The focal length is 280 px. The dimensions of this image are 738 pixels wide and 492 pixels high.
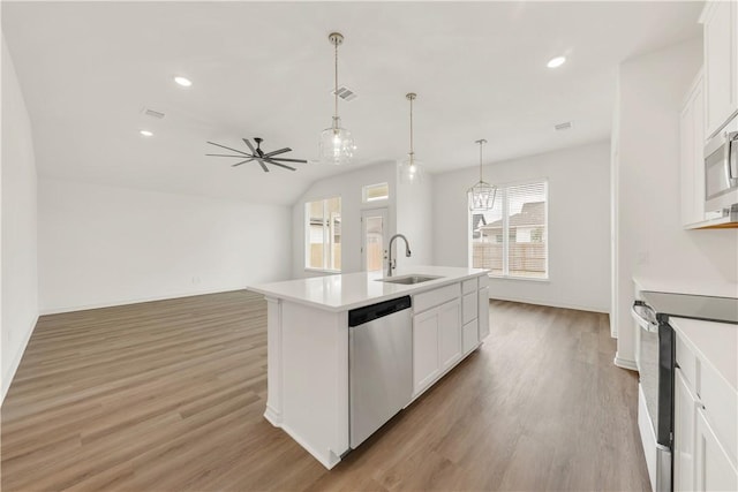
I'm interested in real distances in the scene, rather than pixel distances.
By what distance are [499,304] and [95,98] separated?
265 inches

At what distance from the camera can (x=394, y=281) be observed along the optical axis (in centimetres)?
270

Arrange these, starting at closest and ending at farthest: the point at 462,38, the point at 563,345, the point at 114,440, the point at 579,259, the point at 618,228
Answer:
the point at 114,440, the point at 462,38, the point at 618,228, the point at 563,345, the point at 579,259

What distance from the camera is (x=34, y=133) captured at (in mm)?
3893

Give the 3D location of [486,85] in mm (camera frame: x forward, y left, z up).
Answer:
(3064, -1278, 1750)

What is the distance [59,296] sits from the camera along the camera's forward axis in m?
4.99

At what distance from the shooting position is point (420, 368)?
2168 millimetres

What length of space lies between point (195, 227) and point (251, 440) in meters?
6.20

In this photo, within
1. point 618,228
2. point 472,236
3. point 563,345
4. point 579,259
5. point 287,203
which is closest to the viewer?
point 618,228

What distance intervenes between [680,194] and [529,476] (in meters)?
2.63

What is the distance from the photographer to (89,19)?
2.16m

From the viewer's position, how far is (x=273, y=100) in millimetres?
3387

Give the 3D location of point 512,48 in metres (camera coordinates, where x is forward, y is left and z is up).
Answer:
(2.47, -1.26, 1.73)

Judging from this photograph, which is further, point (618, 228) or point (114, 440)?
point (618, 228)

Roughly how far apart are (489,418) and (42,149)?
673 cm

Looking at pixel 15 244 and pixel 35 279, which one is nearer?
pixel 15 244

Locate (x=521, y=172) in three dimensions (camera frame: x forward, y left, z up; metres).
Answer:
(5.56, -3.03, 1.46)

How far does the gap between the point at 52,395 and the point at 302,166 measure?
5.13 m

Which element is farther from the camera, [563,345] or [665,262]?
[563,345]

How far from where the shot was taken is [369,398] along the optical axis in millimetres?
1700

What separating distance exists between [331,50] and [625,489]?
3.53m

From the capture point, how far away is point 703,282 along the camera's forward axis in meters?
2.18

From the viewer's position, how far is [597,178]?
4.76 m
